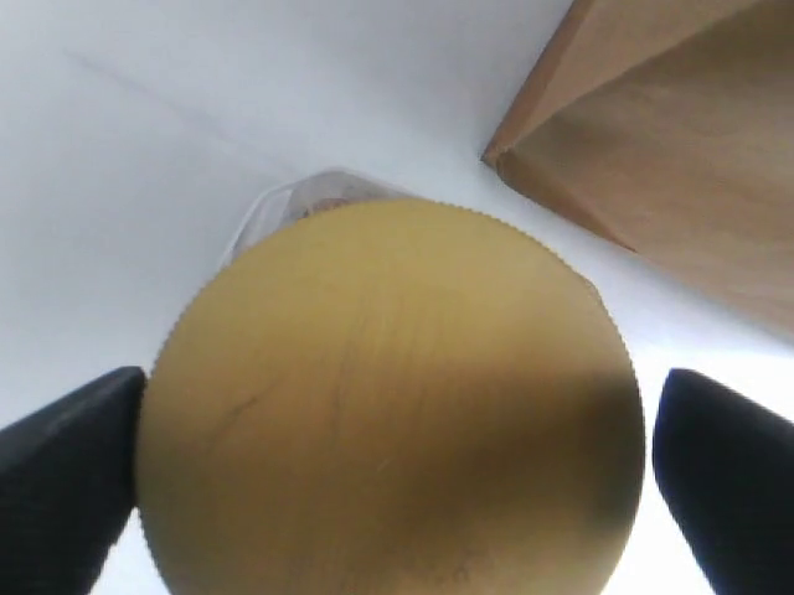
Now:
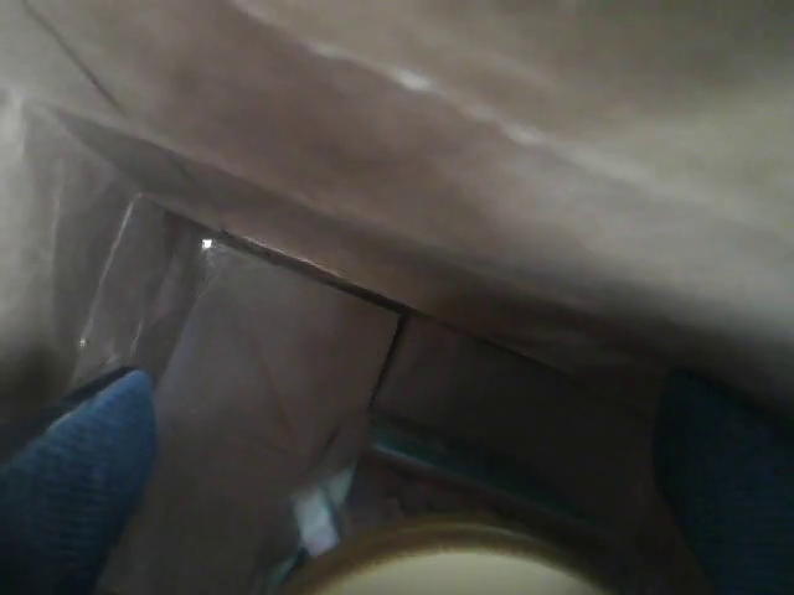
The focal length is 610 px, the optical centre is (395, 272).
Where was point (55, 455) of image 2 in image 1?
on the gripper
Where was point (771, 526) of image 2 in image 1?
on the gripper
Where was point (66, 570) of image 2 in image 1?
on the gripper
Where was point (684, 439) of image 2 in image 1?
on the gripper
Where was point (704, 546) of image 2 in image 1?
on the gripper
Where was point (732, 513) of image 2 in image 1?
on the gripper
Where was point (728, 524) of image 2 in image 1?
on the gripper
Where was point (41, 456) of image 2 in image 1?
on the gripper
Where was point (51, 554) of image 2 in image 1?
on the gripper
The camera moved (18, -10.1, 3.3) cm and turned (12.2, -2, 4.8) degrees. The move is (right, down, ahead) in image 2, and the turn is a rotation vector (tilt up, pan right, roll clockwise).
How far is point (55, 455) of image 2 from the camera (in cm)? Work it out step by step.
In image 1: it moves with the camera, so can't triangulate
Depth by eye ≈ 7.8 cm
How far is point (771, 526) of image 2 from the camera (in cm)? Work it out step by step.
In image 1: it moves with the camera, so can't triangulate
Depth by eye ≈ 6.8 cm
